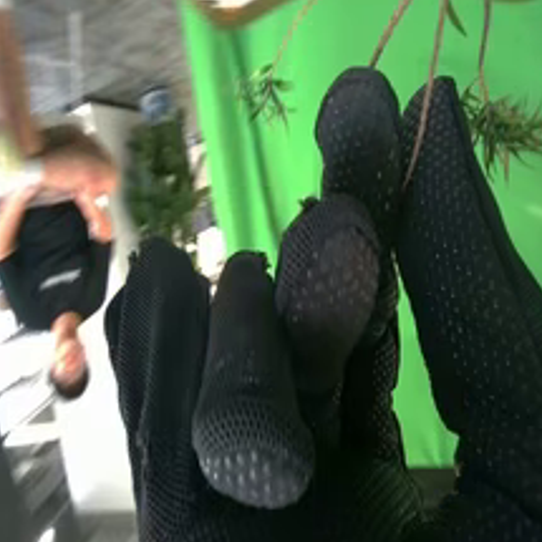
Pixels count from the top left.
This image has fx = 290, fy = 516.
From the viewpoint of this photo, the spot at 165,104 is 10.5 feet away.
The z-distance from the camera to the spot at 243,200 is 4.6 feet.
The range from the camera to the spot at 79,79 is 8.0 feet.
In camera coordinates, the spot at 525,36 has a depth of 3.3 feet.
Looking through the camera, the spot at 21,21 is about 5.7 feet away.
